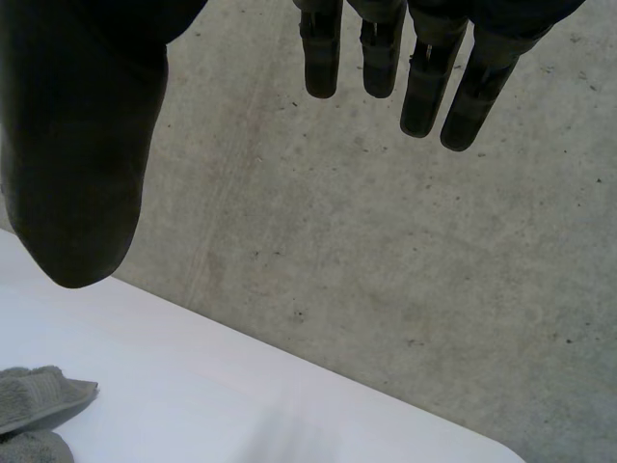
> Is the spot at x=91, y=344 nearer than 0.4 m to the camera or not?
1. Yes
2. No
2
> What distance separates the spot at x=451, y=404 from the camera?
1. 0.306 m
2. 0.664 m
2
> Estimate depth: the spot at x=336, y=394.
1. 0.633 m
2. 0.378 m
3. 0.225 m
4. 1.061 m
1
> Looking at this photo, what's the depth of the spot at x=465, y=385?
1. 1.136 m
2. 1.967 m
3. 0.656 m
3
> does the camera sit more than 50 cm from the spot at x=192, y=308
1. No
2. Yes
2
